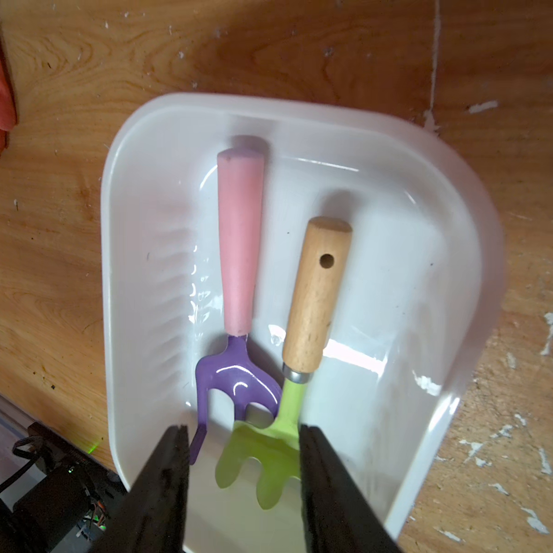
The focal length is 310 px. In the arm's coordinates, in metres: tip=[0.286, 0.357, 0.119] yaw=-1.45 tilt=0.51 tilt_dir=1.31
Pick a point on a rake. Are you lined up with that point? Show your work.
Rake: at (317, 291)
Spot straight below the gripper: (327, 329)
Offset right in the image ≈ -0.004 m
Offset up in the image ≈ 0.022 m
Image right, in the arm's axes = (cos(yaw), sin(yaw)) = (cos(-1.45), sin(-1.45)) = (0.121, -0.993)
Image up, in the arm's axes = (-sin(yaw), cos(yaw)) = (0.993, 0.121)
Move = offset right * image right + offset up * image up = -0.004 * (0.121, -0.993) + 0.022 * (0.993, 0.121) = (0.021, 0.007) m
Target = tip + move = (0.286, 0.357) + (0.021, 0.007) = (0.307, 0.364) m
Distance to move = sqrt(0.021^2 + 0.007^2) = 0.022 m
Lined up (within 0.02 m)? 0.022 >= 0.02, so no
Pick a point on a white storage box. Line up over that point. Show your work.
White storage box: at (415, 267)
Spot straight below the gripper: (327, 329)
Offset right in the image ≈ 0.038 m
Offset up in the image ≈ 0.035 m
Image right, in the arm's axes = (cos(yaw), sin(yaw)) = (cos(-1.45), sin(-1.45)) = (0.121, -0.993)
Image up, in the arm's axes = (-sin(yaw), cos(yaw)) = (0.993, 0.121)
Move = offset right * image right + offset up * image up = 0.038 * (0.121, -0.993) + 0.035 * (0.993, 0.121) = (0.039, -0.033) m
Target = tip + move = (0.286, 0.357) + (0.039, -0.033) = (0.325, 0.324) m
Distance to move = sqrt(0.039^2 + (-0.033)^2) = 0.051 m
Lined up already (within 0.02 m)? 0.051 >= 0.02, so no
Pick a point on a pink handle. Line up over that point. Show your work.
Pink handle: at (240, 249)
Spot straight below the gripper: (327, 329)
Offset right in the image ≈ -0.051 m
Offset up in the image ≈ 0.038 m
Image right, in the arm's axes = (cos(yaw), sin(yaw)) = (cos(-1.45), sin(-1.45)) = (0.121, -0.993)
Image up, in the arm's axes = (-sin(yaw), cos(yaw)) = (0.993, 0.121)
Move = offset right * image right + offset up * image up = -0.051 * (0.121, -0.993) + 0.038 * (0.993, 0.121) = (0.032, 0.055) m
Target = tip + move = (0.286, 0.357) + (0.032, 0.055) = (0.318, 0.412) m
Distance to move = sqrt(0.032^2 + 0.055^2) = 0.064 m
Lined up already (within 0.02 m)? 0.064 >= 0.02, so no
